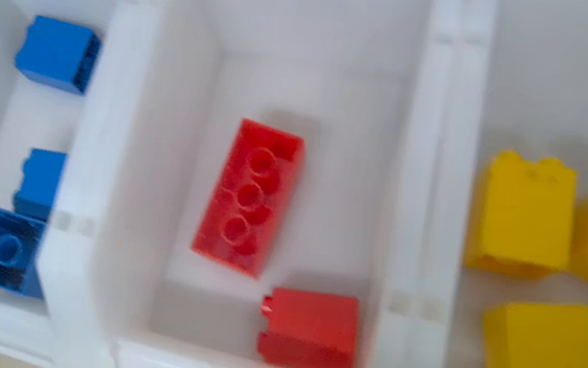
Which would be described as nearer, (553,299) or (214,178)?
(553,299)

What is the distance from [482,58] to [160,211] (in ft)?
0.47

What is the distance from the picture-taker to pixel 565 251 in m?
0.20

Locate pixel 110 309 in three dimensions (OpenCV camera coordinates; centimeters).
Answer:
(-7.4, 4.7, 19.3)

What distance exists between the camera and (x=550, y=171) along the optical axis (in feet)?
0.71

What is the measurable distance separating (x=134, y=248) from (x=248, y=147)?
0.238 ft

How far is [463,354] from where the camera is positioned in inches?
8.90

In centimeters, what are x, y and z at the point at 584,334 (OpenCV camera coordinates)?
(10.7, 5.3, 19.7)

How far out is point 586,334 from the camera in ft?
0.65

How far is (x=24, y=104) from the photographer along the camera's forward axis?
284 mm

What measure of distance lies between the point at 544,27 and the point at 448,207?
87 millimetres

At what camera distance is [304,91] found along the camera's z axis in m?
0.27

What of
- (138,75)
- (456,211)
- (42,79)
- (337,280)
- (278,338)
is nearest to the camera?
(456,211)

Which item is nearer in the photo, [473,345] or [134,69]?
[134,69]

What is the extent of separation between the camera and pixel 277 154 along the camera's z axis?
0.24 metres

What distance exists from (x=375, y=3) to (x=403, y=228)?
9.5cm

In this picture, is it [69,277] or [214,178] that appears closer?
[69,277]

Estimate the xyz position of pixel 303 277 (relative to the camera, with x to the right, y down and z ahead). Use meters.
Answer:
(0.003, 0.043, 0.243)

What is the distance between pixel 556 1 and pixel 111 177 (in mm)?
172

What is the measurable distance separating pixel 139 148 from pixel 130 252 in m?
0.04

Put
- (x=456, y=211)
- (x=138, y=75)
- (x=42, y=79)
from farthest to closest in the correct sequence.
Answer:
(x=42, y=79)
(x=138, y=75)
(x=456, y=211)

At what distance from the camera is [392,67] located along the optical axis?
0.26m

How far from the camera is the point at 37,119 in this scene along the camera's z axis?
281 mm
